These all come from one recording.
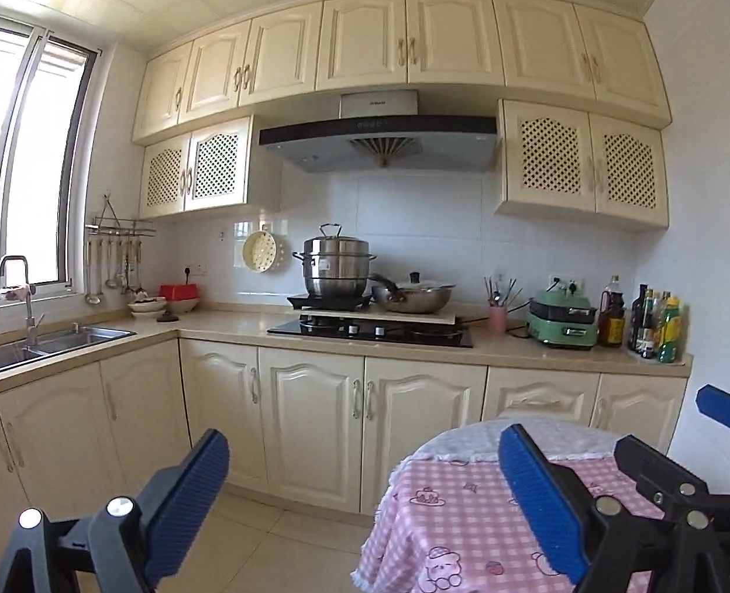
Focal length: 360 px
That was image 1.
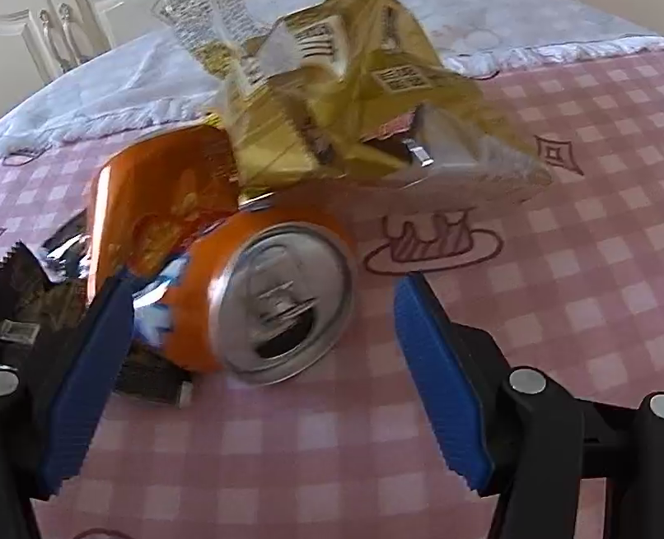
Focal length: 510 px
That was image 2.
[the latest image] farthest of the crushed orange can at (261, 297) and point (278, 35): Point (278, 35).
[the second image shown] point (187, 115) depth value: 28.7 cm.
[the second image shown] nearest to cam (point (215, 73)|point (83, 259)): Point (83, 259).
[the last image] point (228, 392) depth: 16.8 cm.
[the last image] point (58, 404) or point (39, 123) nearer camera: Point (58, 404).
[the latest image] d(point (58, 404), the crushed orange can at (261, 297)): 8.0 cm.
